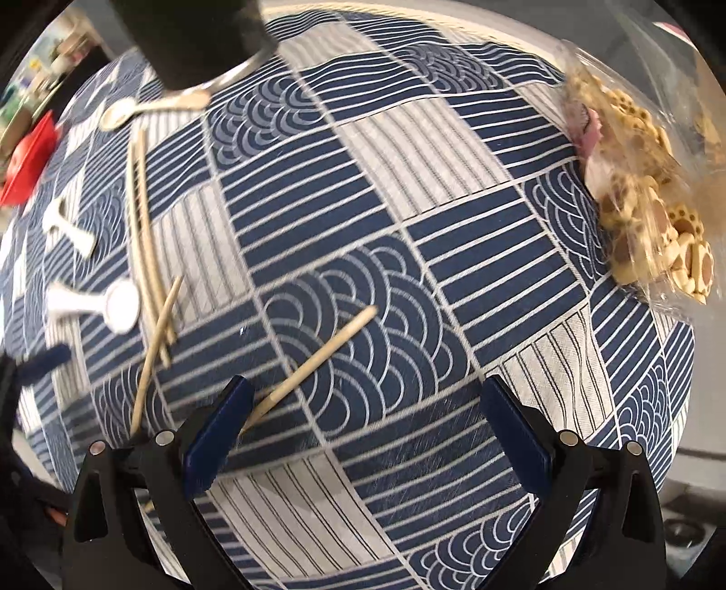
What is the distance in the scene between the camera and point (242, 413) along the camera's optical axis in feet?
0.32

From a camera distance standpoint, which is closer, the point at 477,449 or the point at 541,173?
the point at 477,449

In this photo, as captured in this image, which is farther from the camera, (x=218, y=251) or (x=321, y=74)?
(x=321, y=74)

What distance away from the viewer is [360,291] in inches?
4.65

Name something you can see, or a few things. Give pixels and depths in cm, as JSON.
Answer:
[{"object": "chopstick", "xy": [313, 363], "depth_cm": 11.2}]

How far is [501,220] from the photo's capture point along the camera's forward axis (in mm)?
122

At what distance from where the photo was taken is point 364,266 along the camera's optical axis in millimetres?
120

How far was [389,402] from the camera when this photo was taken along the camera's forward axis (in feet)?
0.36

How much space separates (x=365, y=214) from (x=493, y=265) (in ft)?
0.21

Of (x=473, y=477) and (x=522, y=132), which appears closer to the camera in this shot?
(x=473, y=477)

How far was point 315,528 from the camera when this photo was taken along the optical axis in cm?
10.0

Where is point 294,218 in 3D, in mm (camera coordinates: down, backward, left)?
(-39, -125, 31)

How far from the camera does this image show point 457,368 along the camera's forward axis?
111mm

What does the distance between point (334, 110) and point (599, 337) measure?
19.8cm

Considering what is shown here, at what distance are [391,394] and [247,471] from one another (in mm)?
77

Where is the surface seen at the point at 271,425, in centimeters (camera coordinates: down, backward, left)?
(5.4, -10.9, 4.0)

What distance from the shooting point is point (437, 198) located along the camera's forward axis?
125 millimetres

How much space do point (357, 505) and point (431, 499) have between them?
34mm
